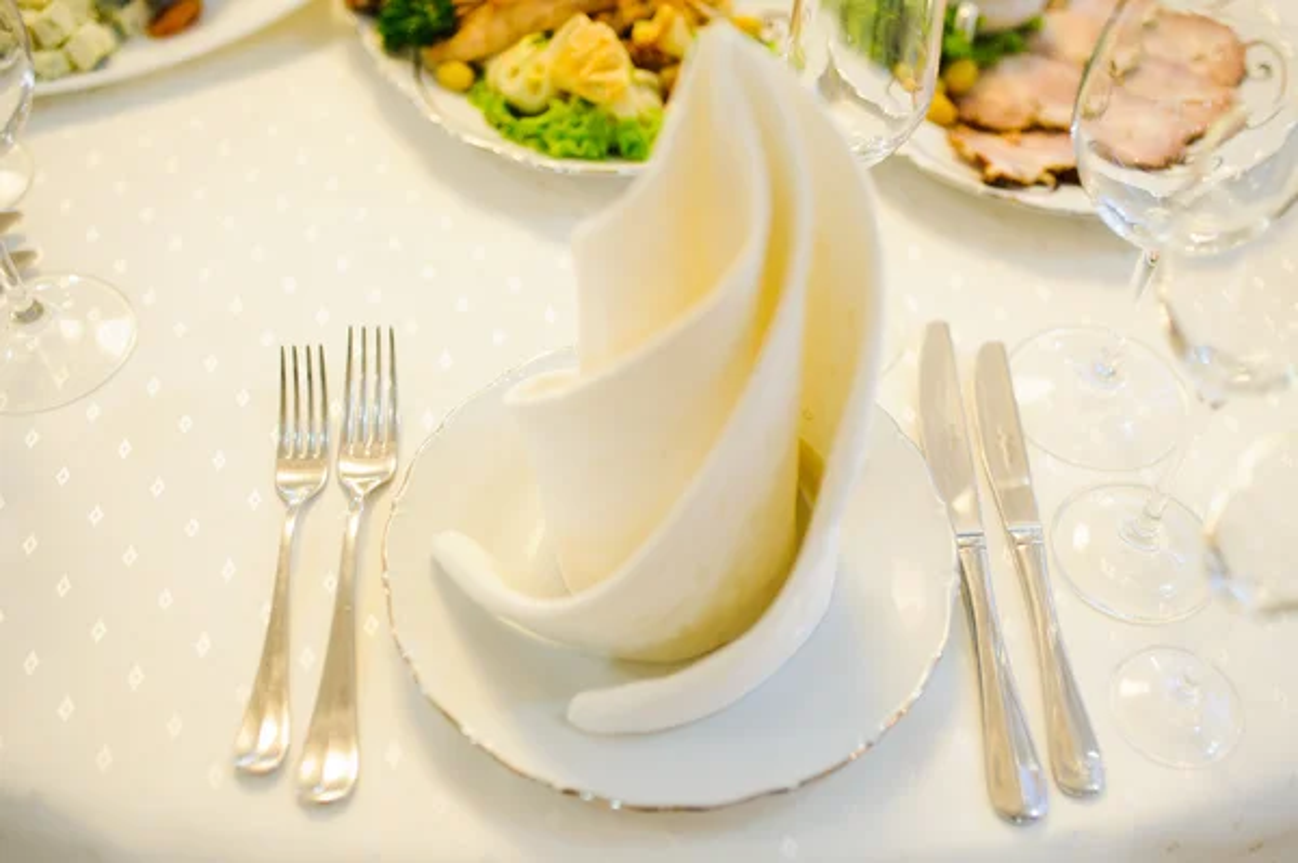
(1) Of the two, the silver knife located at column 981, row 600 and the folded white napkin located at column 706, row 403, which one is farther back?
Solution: the silver knife
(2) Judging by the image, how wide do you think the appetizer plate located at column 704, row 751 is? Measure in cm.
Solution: 21.5 cm
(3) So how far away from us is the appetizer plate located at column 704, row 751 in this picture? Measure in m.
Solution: 0.592 m
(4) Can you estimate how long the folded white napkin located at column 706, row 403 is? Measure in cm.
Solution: 23.8 cm
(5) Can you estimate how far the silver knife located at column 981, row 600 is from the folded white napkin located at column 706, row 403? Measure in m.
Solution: 0.191 m
